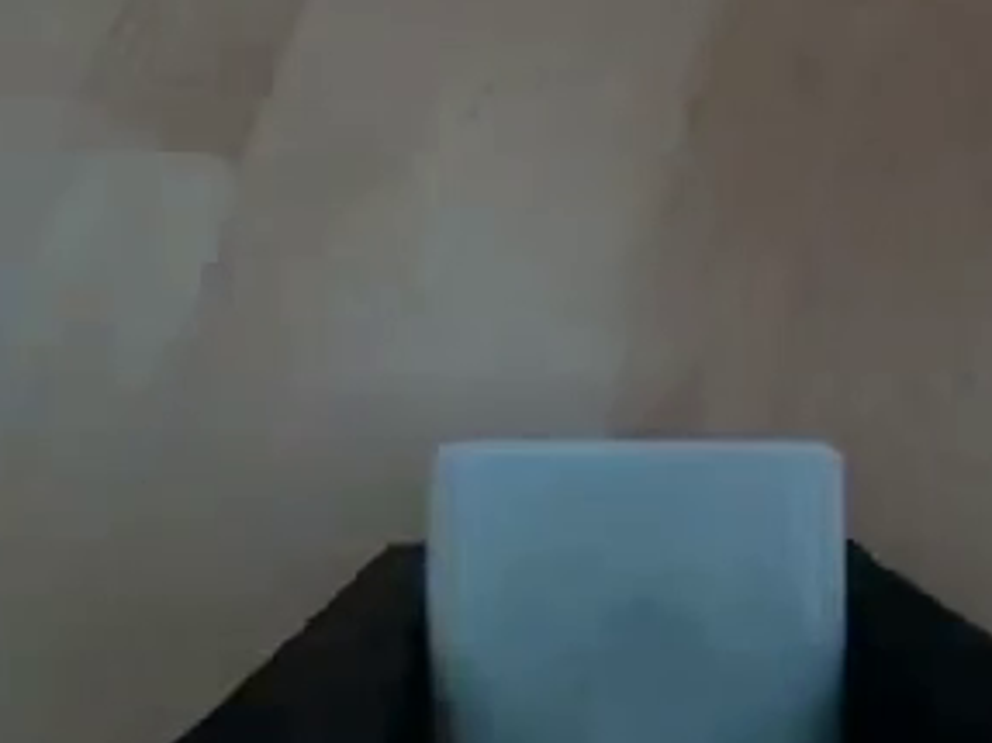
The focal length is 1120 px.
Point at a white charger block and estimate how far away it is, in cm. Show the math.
Location: (637, 561)
Edge pixels: (440, 713), (838, 713)
Size in pixels = 838 - 440 = 398 px
Physical size ≈ 2.9 cm
Depth = focal length * physical size / size in pixels = 1120 * 2.9 / 398 = 8.2 cm
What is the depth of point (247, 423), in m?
0.11
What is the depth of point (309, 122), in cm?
11.1
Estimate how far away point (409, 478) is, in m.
0.11
